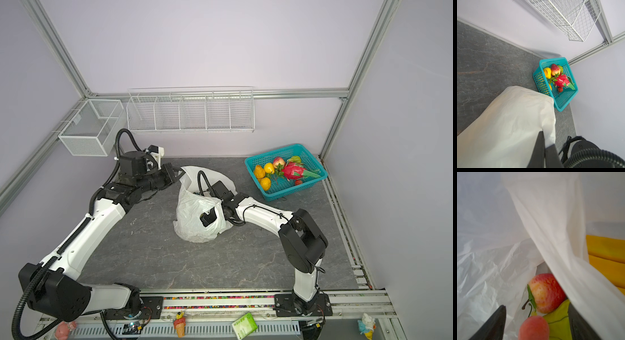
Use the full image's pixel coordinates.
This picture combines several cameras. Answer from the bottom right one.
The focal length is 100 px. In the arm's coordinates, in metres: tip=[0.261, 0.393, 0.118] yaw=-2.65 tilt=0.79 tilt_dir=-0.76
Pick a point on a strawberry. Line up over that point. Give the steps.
Strawberry: at (546, 293)
Going straight down, the gripper lands at: (551, 296)
Offset right in the image ~ 0.000 m
Offset up in the image ~ 0.010 m
Image right, in the arm's axes = (cos(yaw), sin(yaw)) = (cos(-2.65), sin(-2.65)) = (-0.882, -0.472)
Image up, in the arm's axes = (-sin(yaw), cos(yaw)) = (0.472, -0.882)
Move = offset right * image right + offset up * image up = 0.000 * (-0.882, -0.472) + 0.010 * (0.472, -0.882) = (0.005, -0.009) m
New position = tip + move = (0.261, 0.393) + (0.005, -0.009) = (0.266, 0.384) m
Distance to move = sqrt(0.005**2 + (-0.009)**2) = 0.010 m
Already lined up (within 0.02 m)? 0.010 < 0.02, so yes
